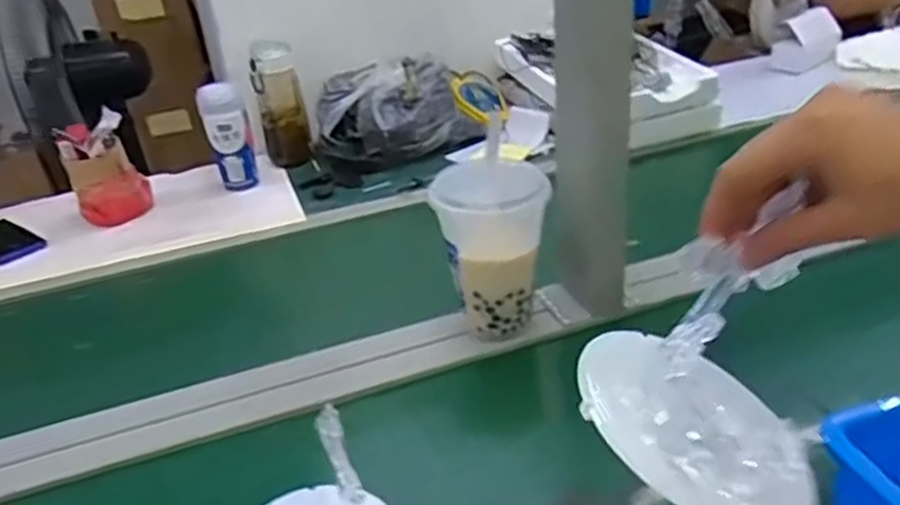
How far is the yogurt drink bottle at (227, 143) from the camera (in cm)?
115.9
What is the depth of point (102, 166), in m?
1.04
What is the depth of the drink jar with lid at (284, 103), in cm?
122.4
